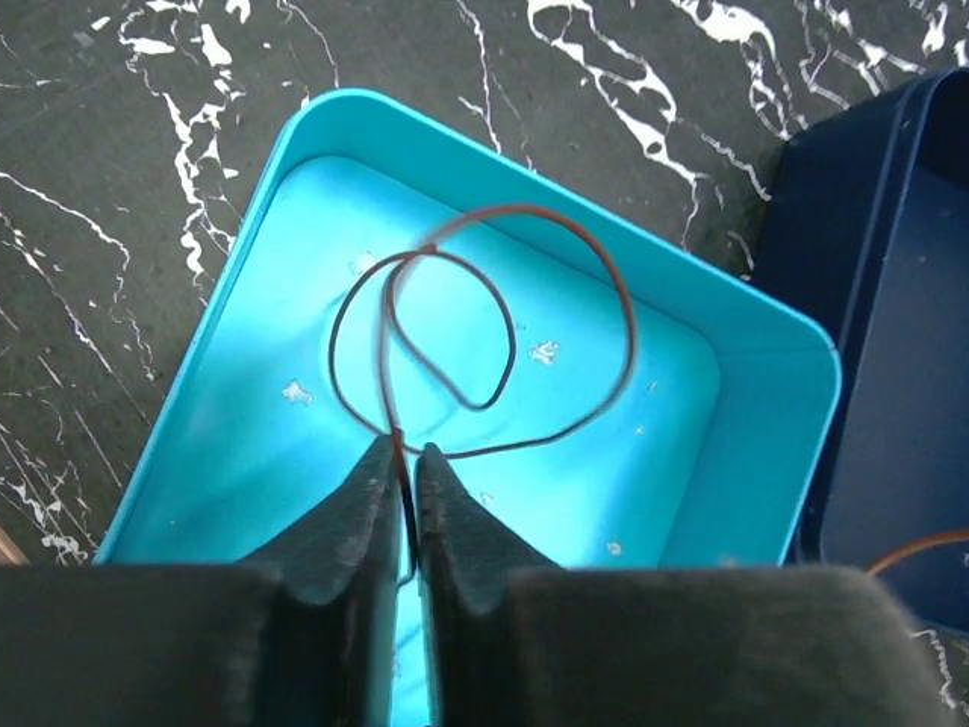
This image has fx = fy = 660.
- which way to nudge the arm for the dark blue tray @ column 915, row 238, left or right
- Right
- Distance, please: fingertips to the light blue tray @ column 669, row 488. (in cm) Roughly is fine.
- About 14 cm
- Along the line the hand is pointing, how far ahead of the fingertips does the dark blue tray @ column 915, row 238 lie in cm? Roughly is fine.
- About 14 cm
